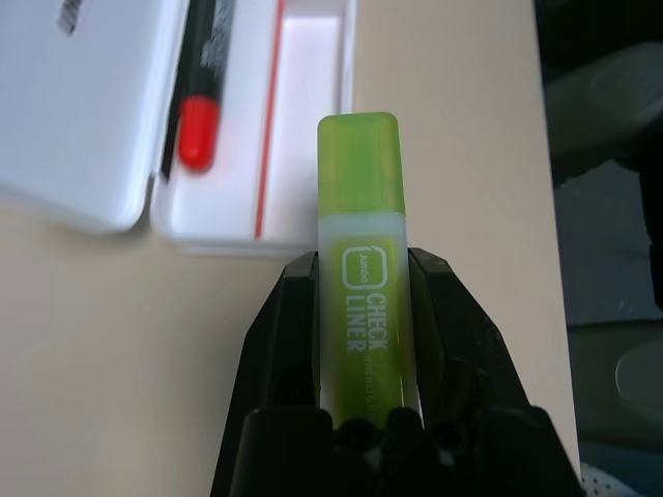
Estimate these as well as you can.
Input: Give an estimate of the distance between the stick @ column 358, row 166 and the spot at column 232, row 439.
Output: 74 millimetres
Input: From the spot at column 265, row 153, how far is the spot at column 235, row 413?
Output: 149 millimetres
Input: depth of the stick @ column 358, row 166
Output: 111 millimetres
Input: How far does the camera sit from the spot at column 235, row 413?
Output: 70 millimetres
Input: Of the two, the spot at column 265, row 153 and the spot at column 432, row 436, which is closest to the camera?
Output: The spot at column 432, row 436
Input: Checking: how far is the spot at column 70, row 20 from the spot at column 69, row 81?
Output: 23 millimetres
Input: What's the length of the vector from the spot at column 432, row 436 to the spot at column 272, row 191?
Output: 149 millimetres
